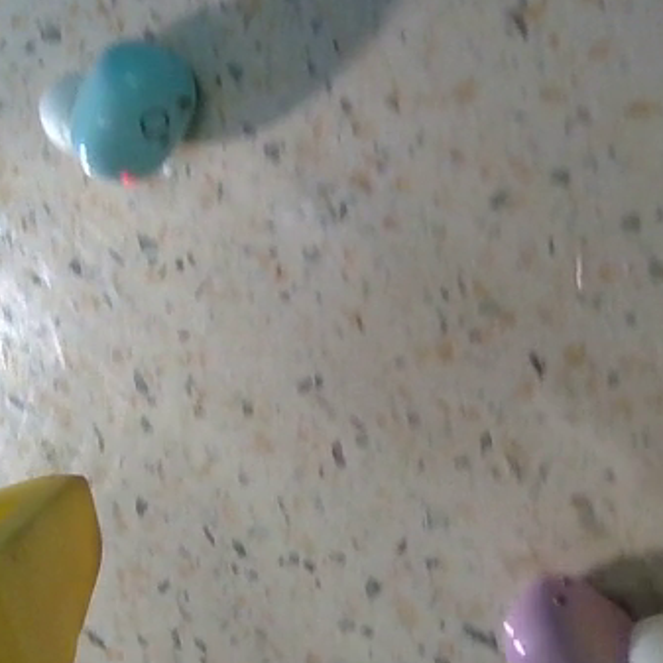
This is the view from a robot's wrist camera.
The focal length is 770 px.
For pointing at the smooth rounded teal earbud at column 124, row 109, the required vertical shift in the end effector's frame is up.
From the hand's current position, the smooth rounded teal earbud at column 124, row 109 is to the left.
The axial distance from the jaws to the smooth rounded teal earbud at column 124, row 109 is 3.3 centimeters.
